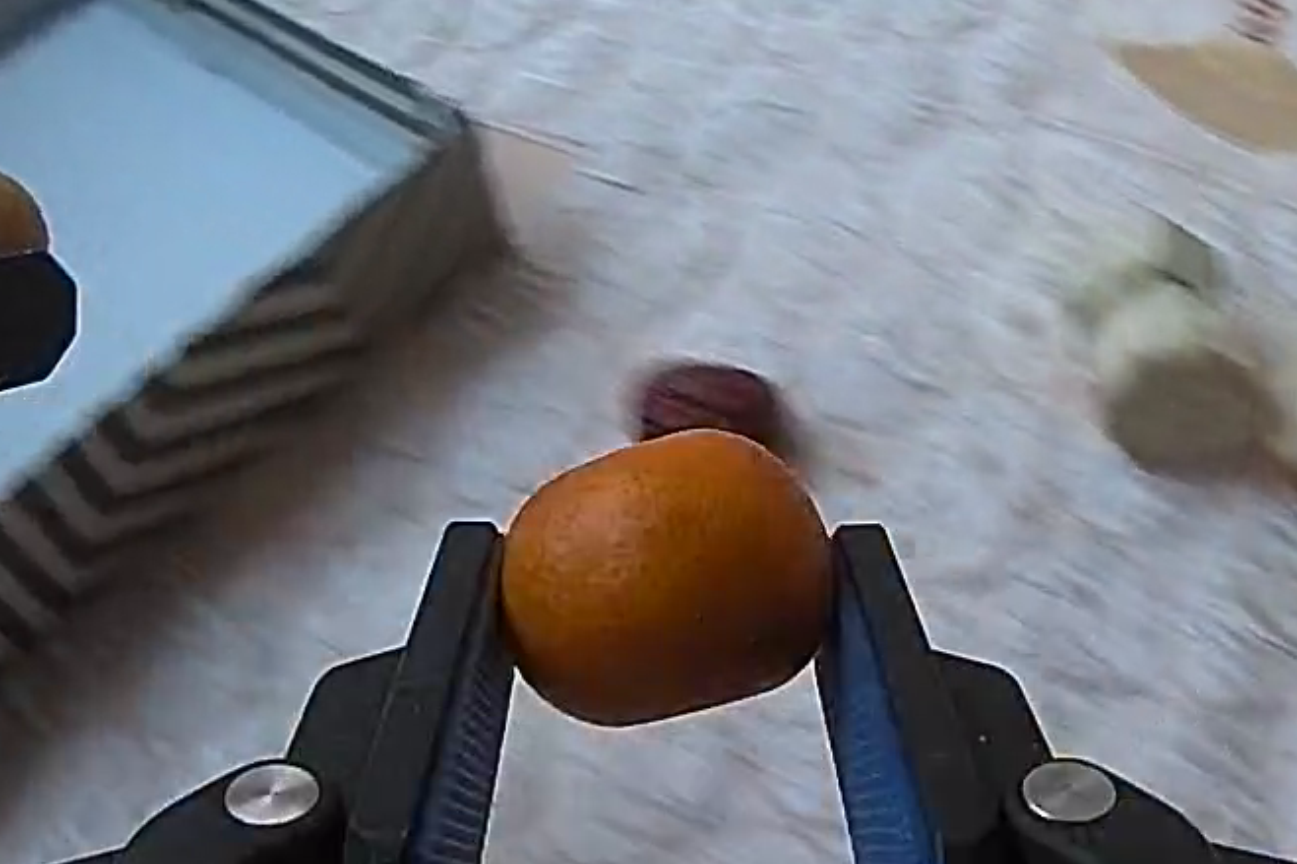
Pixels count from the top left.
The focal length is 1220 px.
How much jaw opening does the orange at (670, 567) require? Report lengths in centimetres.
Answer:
3.0 centimeters
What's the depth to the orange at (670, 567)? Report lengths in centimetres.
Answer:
10.2 centimeters
